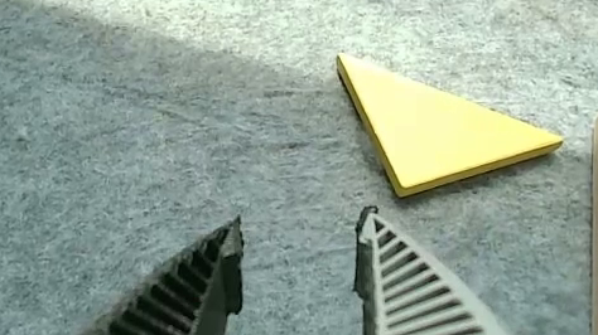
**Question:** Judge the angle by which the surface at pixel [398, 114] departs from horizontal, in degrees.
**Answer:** 1

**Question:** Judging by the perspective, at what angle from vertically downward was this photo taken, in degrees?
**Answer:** 29

